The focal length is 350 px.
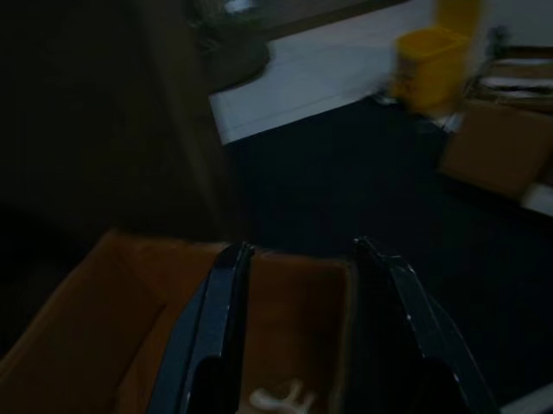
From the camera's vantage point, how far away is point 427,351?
6.5cm

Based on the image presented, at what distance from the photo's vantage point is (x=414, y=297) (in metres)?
0.08

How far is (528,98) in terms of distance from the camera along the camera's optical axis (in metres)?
0.93

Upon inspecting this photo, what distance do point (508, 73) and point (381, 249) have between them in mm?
1111

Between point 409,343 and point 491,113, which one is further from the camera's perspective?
point 491,113

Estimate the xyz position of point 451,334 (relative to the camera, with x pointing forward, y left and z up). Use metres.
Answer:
(0.069, -0.034, -0.025)

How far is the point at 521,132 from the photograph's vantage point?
3.102ft

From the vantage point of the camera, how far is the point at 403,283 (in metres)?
0.08

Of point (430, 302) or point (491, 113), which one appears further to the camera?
point (491, 113)

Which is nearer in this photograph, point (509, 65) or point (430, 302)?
point (430, 302)

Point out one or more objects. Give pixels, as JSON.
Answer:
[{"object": "white scrap", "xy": [276, 402]}]

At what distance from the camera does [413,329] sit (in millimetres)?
70

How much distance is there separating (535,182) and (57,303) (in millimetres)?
1134

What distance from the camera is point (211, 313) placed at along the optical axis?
75 millimetres

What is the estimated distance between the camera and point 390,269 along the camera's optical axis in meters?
0.08

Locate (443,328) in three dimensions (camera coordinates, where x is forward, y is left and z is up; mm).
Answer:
(70, -32, -24)
